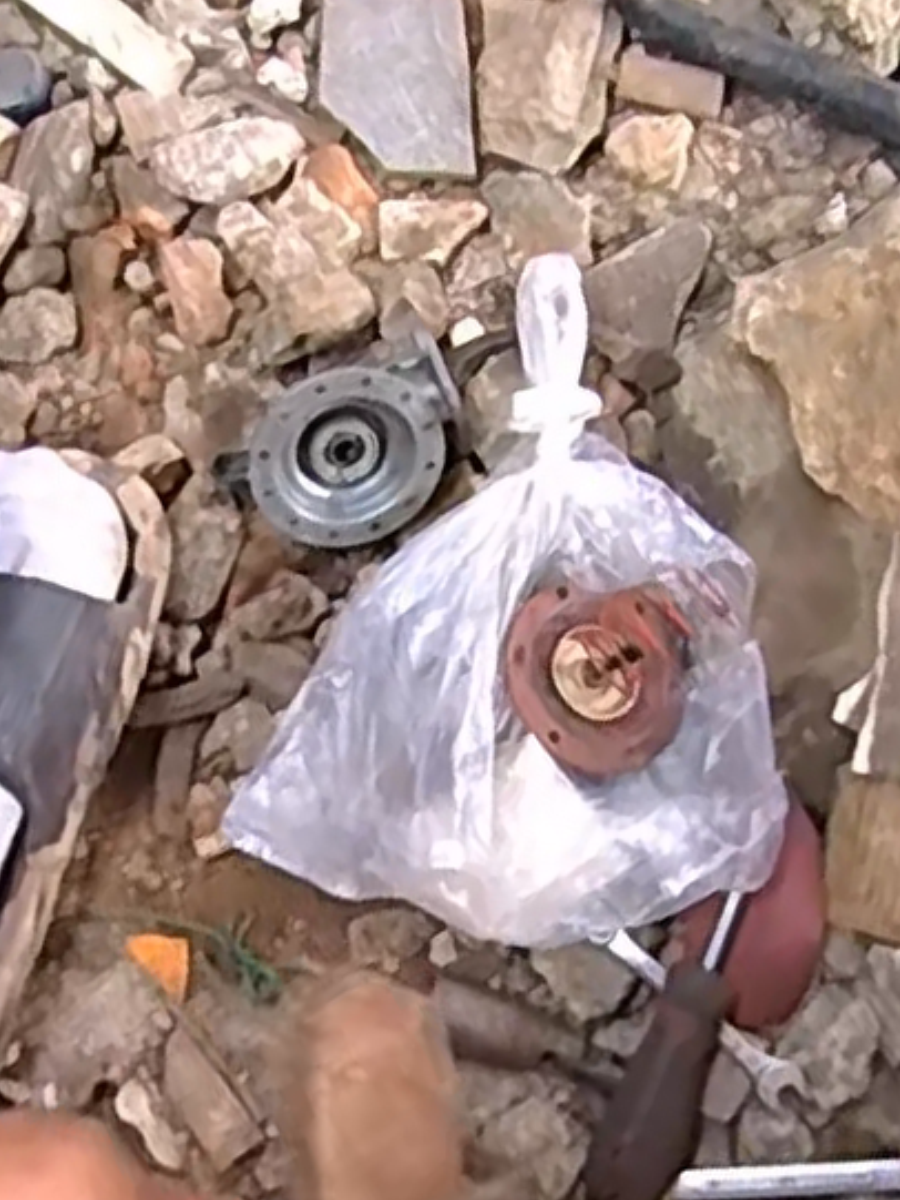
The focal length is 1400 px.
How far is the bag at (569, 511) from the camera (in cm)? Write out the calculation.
Opposite edges: (570, 258), (241, 853)
Real size ≈ 27.1 cm
Size in pixels = √((570 − 241)² + (853 − 258)²) = 680 px
Distance = focal length × real size / size in pixels = 1400 × 27.1 / 680 = 55.8 cm
